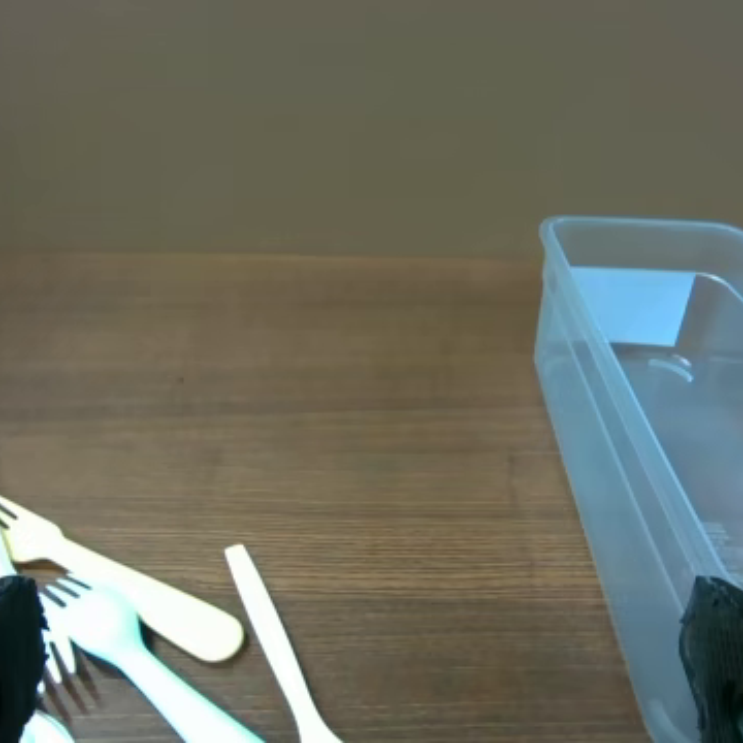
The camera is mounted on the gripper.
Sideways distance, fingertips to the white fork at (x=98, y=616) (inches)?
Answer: About 4.2 in to the left, I think.
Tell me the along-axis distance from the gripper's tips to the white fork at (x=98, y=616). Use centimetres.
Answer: That'd be 12.7 cm.
